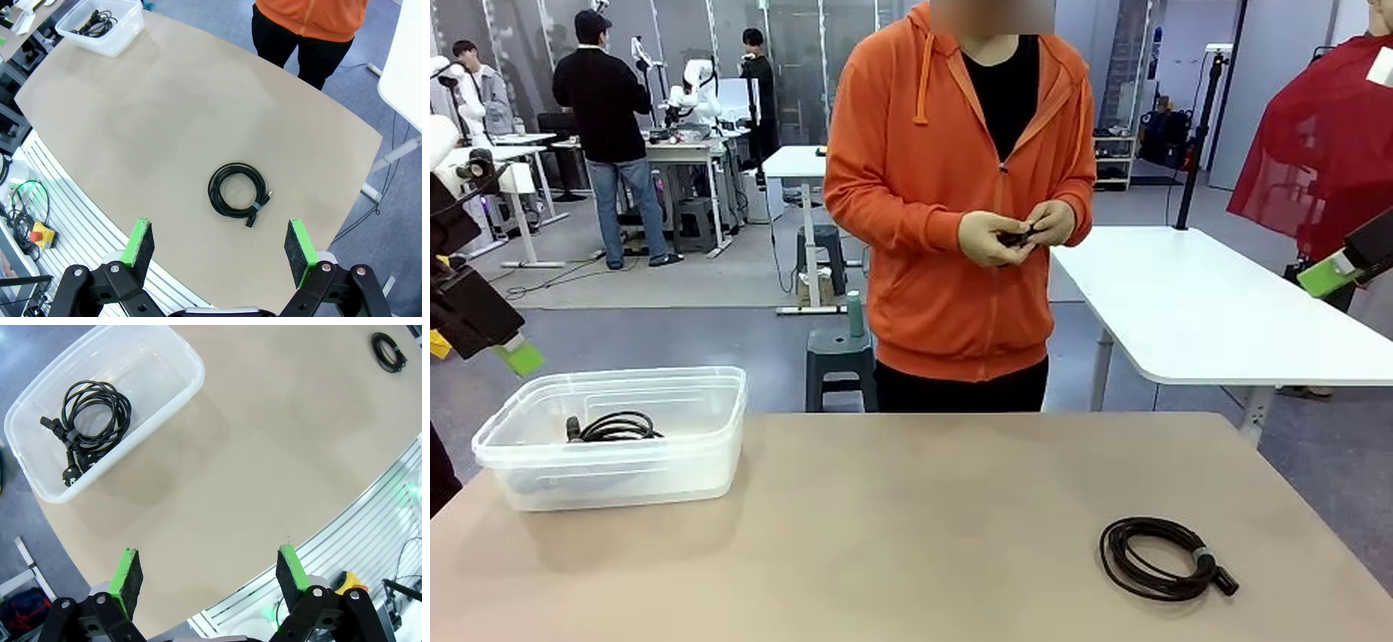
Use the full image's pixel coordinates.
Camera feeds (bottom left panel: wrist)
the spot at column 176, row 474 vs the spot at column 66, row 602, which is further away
The spot at column 176, row 474.
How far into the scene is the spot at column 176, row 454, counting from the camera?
0.452 m.
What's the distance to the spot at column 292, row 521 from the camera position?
0.470 m.
